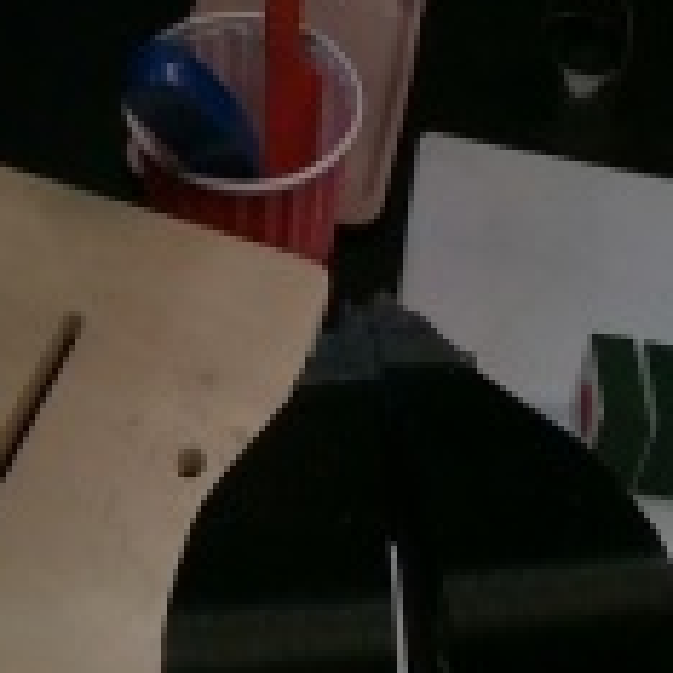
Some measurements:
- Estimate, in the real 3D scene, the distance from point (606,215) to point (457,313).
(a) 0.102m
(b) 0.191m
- a
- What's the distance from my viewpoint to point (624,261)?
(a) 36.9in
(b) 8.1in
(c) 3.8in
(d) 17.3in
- d
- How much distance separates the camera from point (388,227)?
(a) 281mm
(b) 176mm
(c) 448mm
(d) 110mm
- c
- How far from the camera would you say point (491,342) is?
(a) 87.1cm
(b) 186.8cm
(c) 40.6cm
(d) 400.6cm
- c
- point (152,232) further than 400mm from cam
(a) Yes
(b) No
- b
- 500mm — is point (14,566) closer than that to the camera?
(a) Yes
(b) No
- a
